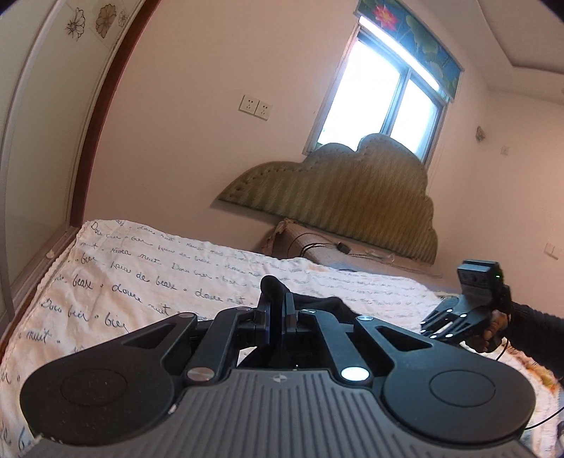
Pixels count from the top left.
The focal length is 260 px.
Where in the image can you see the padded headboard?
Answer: (338, 197)
